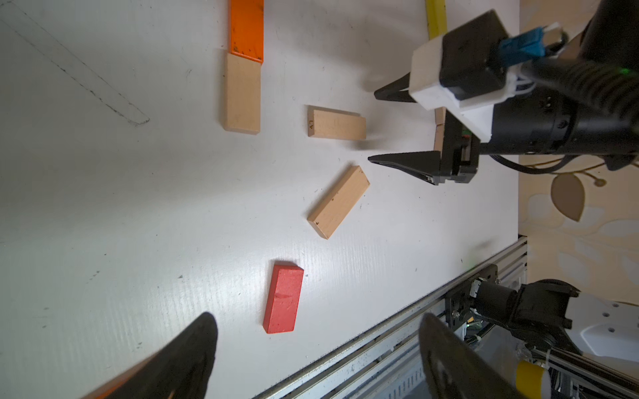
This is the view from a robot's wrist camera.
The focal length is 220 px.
[INFO] tip-to-orange block at (x=243, y=17) offset: 3 inches left, 5 inches up, 7 inches forward
[INFO] the beige block at (x=333, y=208) distance from fingertips: 6 inches
[INFO] the red block at (x=280, y=315) fingertip range: 6 inches
